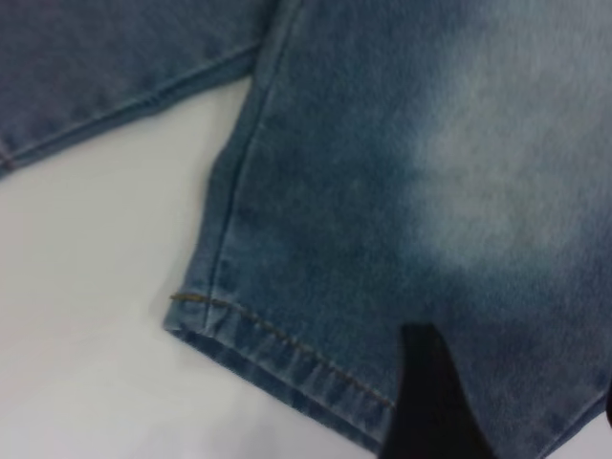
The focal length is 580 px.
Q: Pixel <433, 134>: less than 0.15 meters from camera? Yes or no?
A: no
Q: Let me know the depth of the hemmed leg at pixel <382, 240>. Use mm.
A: 262 millimeters
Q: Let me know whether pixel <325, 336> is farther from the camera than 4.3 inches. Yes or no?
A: yes
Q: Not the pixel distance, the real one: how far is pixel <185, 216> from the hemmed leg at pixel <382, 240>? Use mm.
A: 89 millimeters
